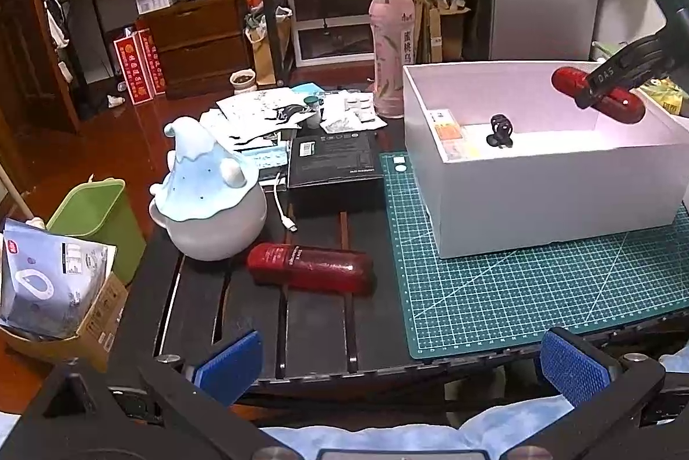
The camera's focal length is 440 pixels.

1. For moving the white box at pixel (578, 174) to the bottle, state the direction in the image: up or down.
Down
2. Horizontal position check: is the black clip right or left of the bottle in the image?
Right
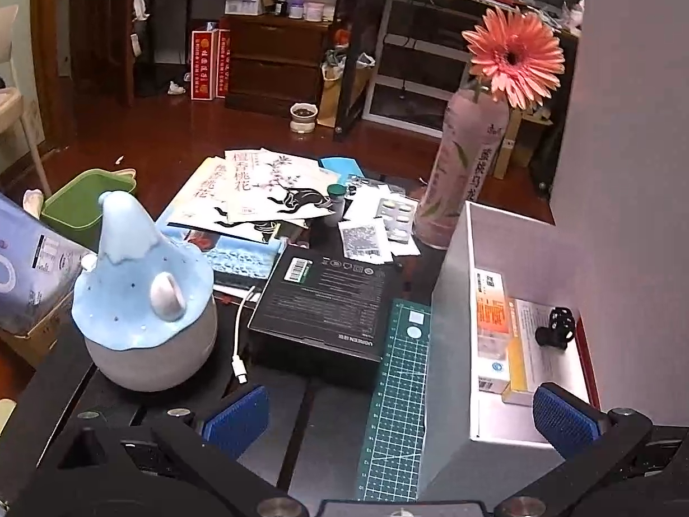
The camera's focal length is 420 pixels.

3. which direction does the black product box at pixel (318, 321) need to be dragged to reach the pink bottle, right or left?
Right
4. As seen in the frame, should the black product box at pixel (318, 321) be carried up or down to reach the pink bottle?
Up
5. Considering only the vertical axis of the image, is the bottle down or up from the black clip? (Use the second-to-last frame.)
Down
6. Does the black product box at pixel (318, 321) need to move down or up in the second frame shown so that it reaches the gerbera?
Up
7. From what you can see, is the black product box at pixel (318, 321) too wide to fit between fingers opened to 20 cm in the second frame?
Nope
